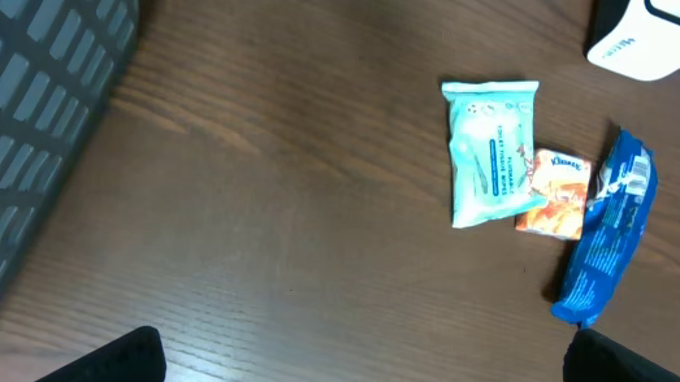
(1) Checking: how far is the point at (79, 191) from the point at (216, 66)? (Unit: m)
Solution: 0.142 m
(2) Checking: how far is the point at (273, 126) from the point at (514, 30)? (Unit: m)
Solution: 0.253 m
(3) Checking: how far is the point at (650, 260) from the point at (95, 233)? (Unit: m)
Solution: 0.510 m
